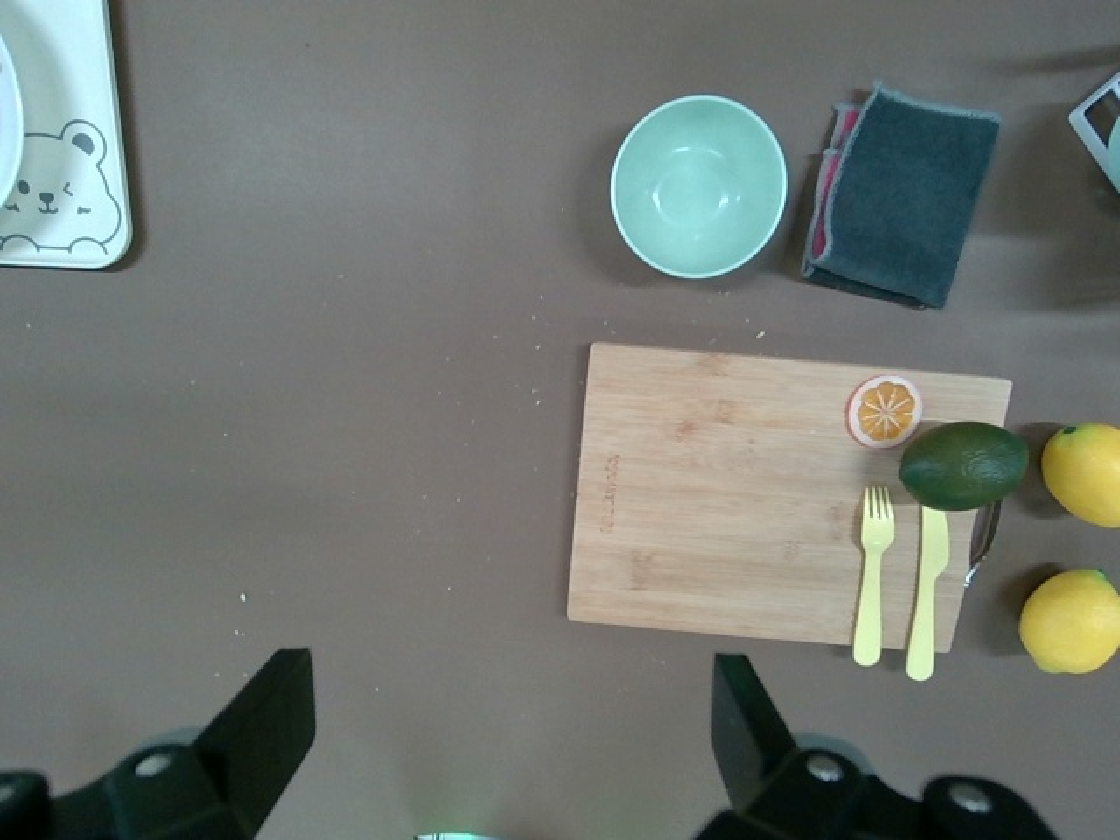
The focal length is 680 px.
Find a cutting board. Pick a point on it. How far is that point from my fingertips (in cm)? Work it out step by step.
Where the fingertips would meet: pixel (519, 669), depth ≈ 16.4 cm
Cutting board: pixel (725, 473), depth ≈ 54.1 cm
Ahead = object depth − fingertip depth = 54.1 − 16.4 = 37.7 cm
Right of the fingertips ≈ 13.9 cm
Down from the fingertips ≈ -1.9 cm
Total distance = √(ahead² + right² + down²) = √(37.7² + 13.9² + (-1.9)²) = 40.2 cm
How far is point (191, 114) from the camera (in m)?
0.51
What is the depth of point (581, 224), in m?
0.52
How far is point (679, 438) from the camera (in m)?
0.54
